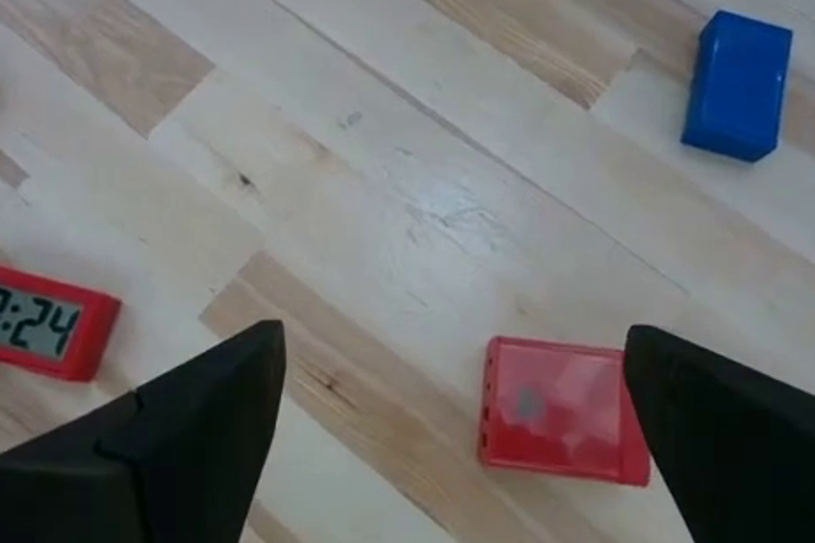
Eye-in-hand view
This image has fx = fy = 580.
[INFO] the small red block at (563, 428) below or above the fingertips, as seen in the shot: below
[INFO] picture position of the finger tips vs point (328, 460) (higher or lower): higher
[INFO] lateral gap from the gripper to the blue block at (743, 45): right 0.138 metres
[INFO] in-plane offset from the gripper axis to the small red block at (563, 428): right 0.043 metres / down 0.070 metres
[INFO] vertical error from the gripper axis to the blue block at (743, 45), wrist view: up 0.052 metres
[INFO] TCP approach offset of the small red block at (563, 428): 0.066 metres
